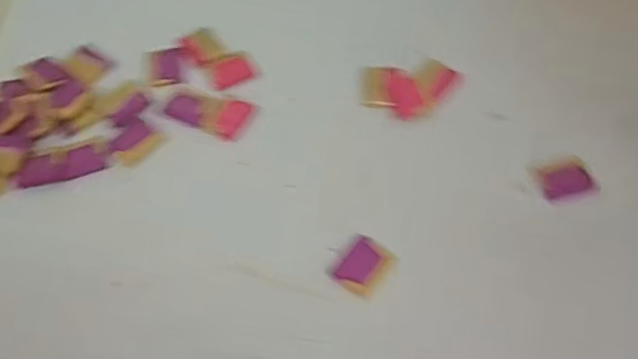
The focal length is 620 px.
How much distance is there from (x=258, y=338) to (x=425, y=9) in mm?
343

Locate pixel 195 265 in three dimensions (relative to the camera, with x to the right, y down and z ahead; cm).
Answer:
(-9.6, 6.7, 48.2)

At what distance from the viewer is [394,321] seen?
42.3 cm

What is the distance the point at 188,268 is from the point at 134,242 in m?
0.046

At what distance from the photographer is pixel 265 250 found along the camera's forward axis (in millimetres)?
495

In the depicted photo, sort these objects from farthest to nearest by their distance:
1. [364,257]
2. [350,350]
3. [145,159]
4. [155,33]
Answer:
[155,33], [145,159], [364,257], [350,350]

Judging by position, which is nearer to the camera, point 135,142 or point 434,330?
point 434,330

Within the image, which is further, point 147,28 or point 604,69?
point 147,28

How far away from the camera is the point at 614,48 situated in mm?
525

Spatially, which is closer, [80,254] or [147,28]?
[80,254]

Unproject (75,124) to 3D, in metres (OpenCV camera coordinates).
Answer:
(-0.205, -0.047, 0.522)

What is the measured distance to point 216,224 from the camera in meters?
0.497

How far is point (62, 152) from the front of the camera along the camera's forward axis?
1.663 ft

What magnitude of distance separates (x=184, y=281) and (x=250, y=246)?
0.058 meters

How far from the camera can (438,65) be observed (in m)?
0.535

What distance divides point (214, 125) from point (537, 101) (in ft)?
0.892

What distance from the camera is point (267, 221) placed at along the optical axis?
0.503 m

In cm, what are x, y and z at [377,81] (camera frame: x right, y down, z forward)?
(5.0, -8.4, 53.0)

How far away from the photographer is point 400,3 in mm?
595

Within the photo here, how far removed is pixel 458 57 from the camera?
1.841 ft

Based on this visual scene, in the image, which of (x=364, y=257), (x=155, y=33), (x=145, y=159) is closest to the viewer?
(x=364, y=257)

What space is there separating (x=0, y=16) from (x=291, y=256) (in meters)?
0.382

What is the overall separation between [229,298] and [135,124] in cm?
17.0
